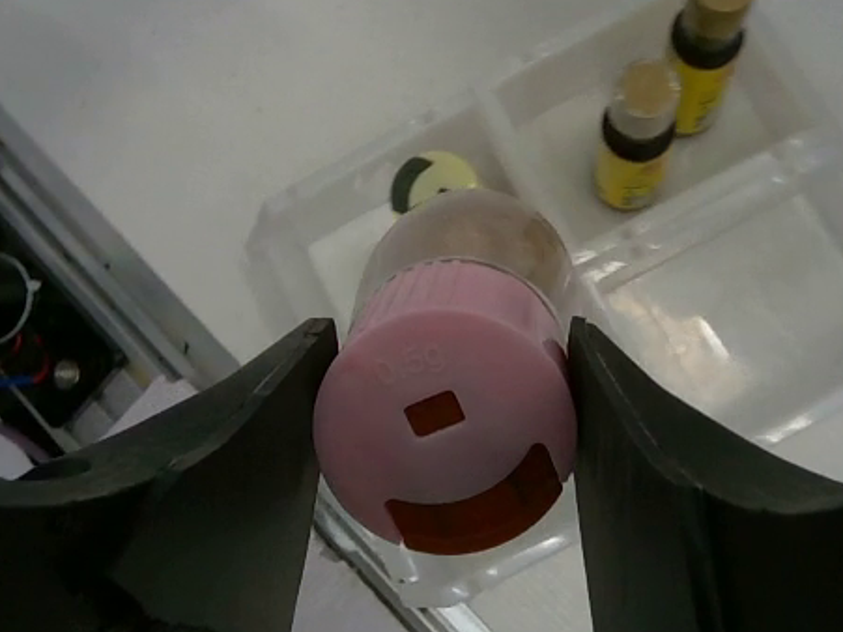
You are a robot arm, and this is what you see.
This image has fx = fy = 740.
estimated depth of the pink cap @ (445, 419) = 12.2 cm
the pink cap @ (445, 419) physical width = 4.3 cm
